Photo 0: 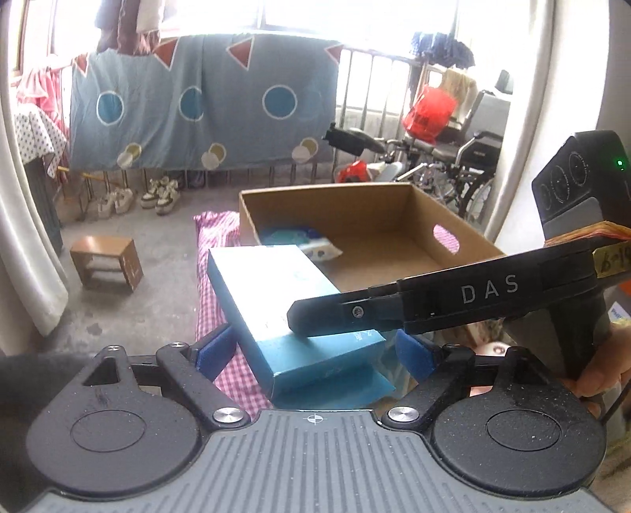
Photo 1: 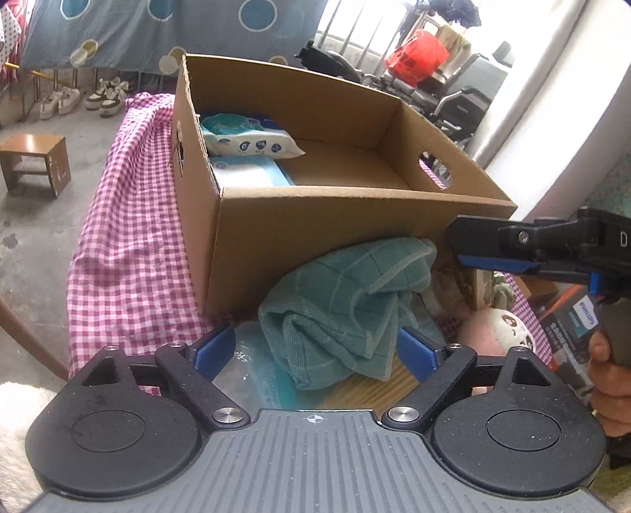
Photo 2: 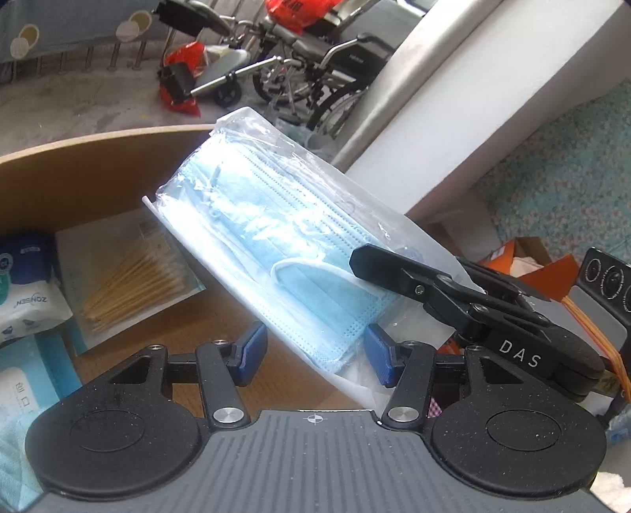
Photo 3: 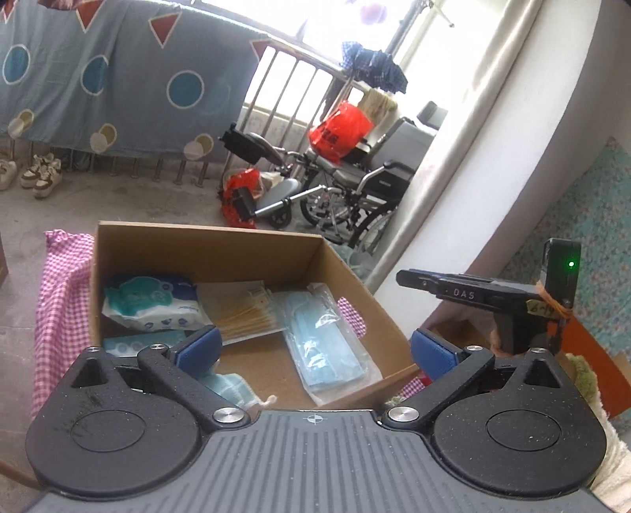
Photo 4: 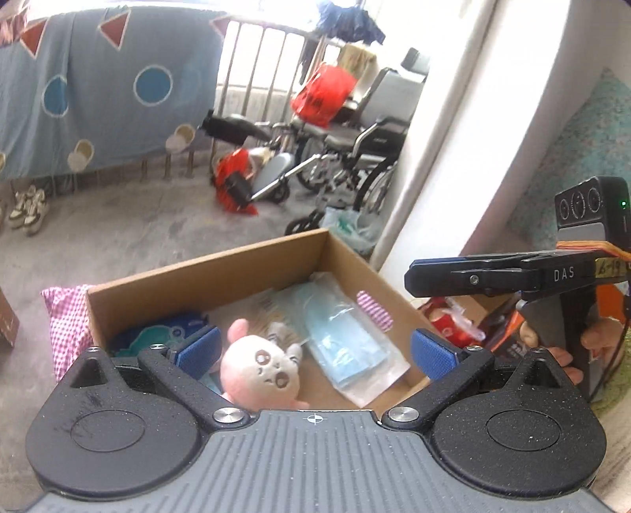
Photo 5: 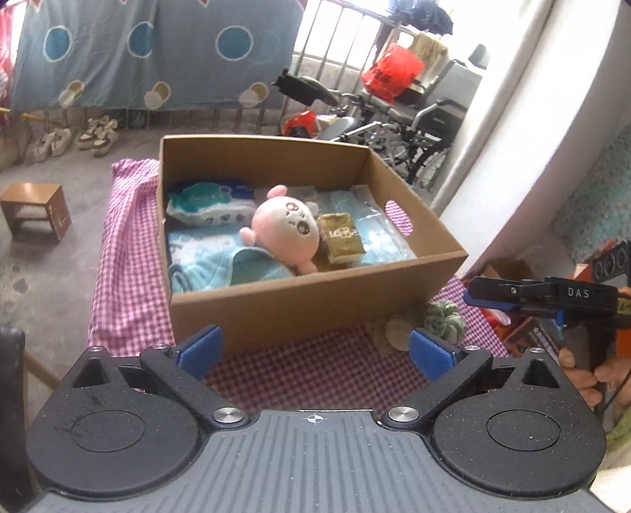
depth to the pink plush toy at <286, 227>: 35.1 centimeters.
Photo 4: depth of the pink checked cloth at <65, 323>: 29.4 centimeters.
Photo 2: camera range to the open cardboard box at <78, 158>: 15.8 centimeters.
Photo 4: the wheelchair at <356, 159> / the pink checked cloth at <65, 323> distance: 114.2 centimeters.
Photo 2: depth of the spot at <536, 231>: 102.8 centimeters.
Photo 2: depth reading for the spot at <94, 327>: 17.9 centimeters.
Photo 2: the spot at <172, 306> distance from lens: 23.0 centimeters.
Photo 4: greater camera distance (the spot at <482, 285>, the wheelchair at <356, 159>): The wheelchair at <356, 159>.
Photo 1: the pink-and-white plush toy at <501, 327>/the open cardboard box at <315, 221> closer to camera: The open cardboard box.
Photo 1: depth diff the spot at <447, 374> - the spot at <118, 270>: -11.7 centimeters.
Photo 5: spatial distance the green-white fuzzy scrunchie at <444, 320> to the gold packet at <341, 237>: 19.0 centimeters.
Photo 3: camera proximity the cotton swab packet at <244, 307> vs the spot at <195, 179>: The cotton swab packet at <244, 307>.
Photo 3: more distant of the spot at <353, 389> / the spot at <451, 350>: The spot at <353, 389>.
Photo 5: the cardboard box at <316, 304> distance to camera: 27.4 centimeters.
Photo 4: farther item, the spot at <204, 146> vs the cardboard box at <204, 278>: The spot at <204, 146>.
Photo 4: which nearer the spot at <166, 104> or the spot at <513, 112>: The spot at <513, 112>.
